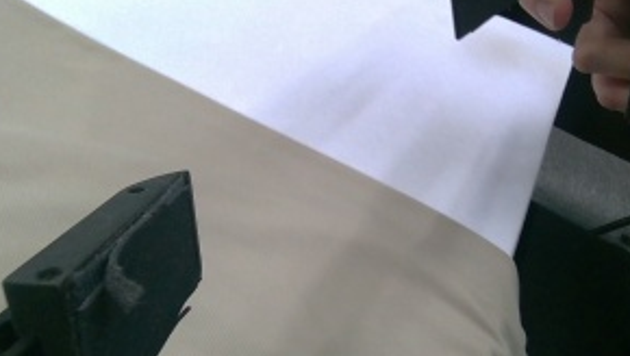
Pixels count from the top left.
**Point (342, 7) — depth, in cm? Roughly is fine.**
Point (342, 7) sits about 43 centimetres away.

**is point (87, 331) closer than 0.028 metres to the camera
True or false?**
false

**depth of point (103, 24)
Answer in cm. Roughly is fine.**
It's about 34 centimetres away.

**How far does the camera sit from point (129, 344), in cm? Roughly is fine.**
Looks like 7 centimetres.

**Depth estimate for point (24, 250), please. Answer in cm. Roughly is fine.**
That's 20 centimetres.

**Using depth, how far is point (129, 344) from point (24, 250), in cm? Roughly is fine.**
Straight line: 15 centimetres.

